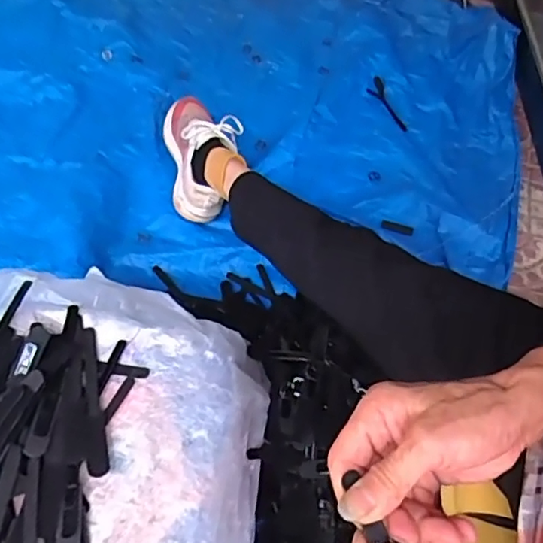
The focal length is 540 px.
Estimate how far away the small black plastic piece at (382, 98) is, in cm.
110.7
